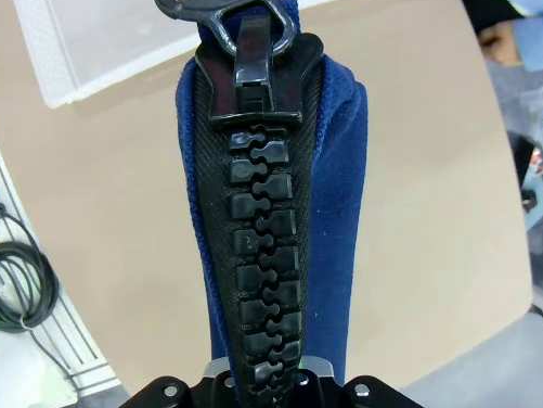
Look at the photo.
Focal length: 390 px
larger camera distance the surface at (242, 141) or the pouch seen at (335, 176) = The pouch seen at (335, 176).
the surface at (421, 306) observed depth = 485 mm.
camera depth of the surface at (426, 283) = 480 mm.
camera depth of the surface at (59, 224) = 407 mm.
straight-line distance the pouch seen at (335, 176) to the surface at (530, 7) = 499 mm.
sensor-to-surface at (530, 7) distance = 404 mm.
